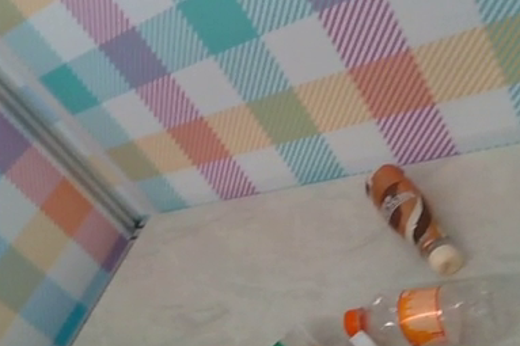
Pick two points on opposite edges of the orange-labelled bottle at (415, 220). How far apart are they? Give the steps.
Physical size ≈ 4.3 cm
Edges: (399, 232), (430, 210)
Size in pixels = √((430 - 399)² + (232 - 210)²) = 38 px
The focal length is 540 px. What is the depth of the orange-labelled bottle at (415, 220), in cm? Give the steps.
Depth = focal length × physical size / size in pixels = 540 × 4.3 / 38 = 61.1 cm
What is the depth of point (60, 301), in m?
0.993
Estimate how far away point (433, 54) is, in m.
0.643
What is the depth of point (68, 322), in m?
0.999
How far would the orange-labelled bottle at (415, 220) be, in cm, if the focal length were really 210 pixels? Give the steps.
Depth = focal length × physical size / size in pixels = 210 × 4.3 / 38 = 23.8 cm
